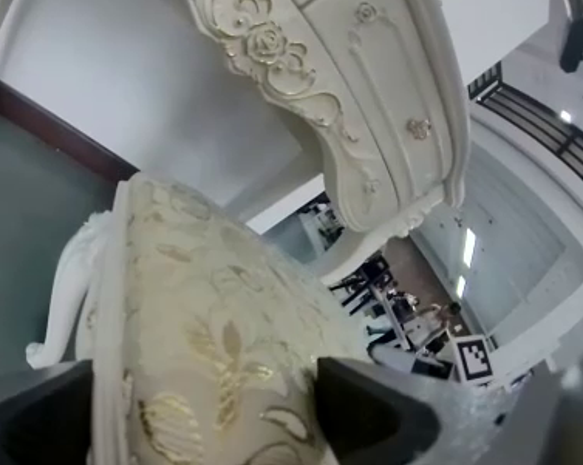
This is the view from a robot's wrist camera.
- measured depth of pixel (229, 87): 22 in
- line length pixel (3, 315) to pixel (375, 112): 26 in
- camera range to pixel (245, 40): 7 in
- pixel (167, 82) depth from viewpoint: 19 in
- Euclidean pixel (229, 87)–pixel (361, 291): 74 in
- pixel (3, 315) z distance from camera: 7 in
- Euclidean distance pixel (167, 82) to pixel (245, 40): 18 in
